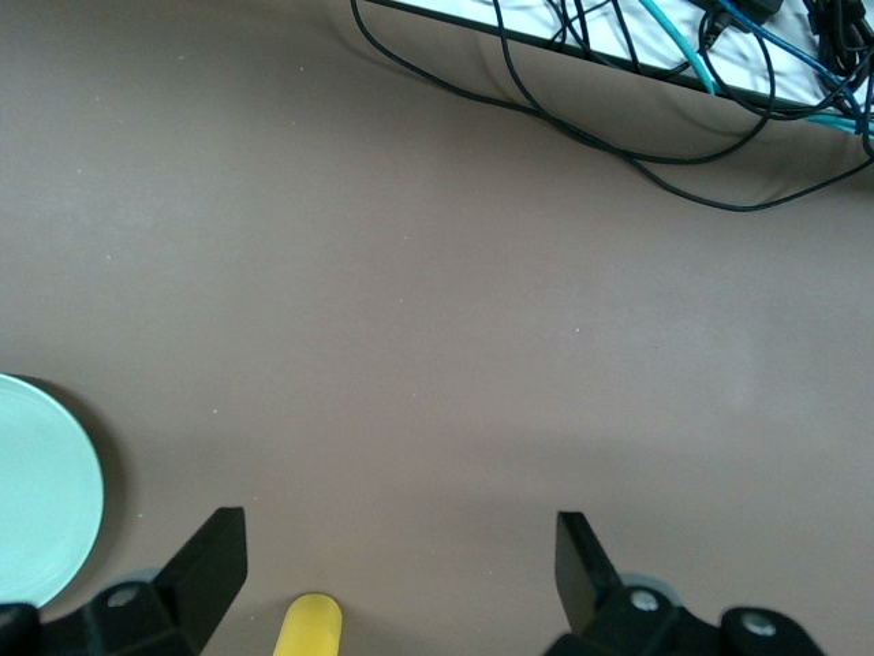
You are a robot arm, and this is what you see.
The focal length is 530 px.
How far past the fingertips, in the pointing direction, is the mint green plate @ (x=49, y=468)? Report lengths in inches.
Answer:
Looks like 9.7 inches.
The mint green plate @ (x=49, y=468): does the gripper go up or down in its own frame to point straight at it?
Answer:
It's down.
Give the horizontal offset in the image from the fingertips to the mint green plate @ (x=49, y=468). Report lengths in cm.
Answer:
Around 29.6 centimeters to the left.
